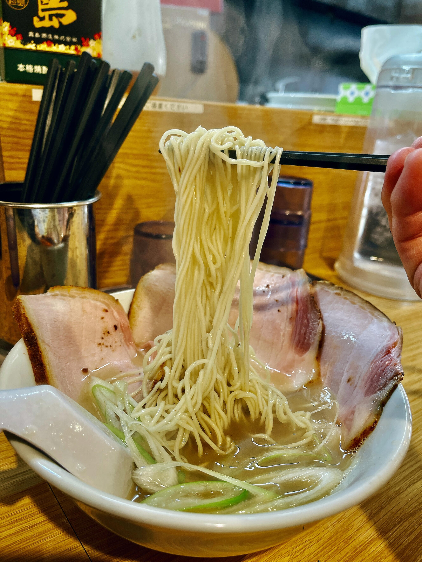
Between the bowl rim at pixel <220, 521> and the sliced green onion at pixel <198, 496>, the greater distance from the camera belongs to the sliced green onion.
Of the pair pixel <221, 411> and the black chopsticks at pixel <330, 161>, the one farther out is pixel <221, 411>.
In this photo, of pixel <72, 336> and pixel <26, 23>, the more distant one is pixel <26, 23>.
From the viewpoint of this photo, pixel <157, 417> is 34.1 centimetres away.
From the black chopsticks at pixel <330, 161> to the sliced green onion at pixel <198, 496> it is 20.3 centimetres.
